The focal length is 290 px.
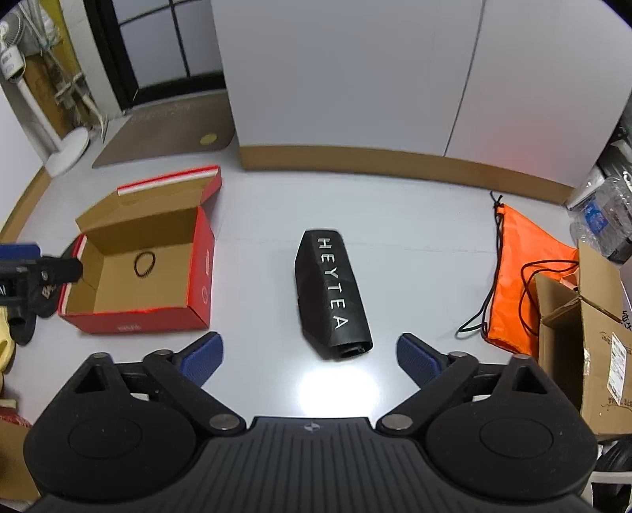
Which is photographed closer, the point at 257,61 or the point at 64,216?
the point at 257,61

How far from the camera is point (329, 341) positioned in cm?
41.4

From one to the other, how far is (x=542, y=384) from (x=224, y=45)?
608 millimetres

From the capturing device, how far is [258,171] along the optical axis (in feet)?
2.323

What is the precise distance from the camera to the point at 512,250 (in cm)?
54.9

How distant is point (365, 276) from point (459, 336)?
0.211m

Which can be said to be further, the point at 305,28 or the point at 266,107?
the point at 266,107

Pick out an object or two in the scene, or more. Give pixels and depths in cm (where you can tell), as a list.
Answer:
- black hair tie (144,265)
- pale floor (415,245): 57.8 cm
- open brown carton (584,339)

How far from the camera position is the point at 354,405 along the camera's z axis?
423 mm

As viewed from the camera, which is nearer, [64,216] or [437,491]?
[437,491]

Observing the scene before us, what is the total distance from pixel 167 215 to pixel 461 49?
64.2 centimetres

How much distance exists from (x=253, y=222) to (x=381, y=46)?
44.5 cm

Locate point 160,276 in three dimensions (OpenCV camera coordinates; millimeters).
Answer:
(-314, 19, 551)

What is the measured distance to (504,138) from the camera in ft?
1.685

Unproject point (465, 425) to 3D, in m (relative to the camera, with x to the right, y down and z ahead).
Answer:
(0.034, 0.035, 0.051)

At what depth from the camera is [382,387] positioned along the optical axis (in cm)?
43.5

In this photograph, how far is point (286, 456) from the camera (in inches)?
1.81

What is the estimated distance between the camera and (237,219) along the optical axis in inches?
24.62
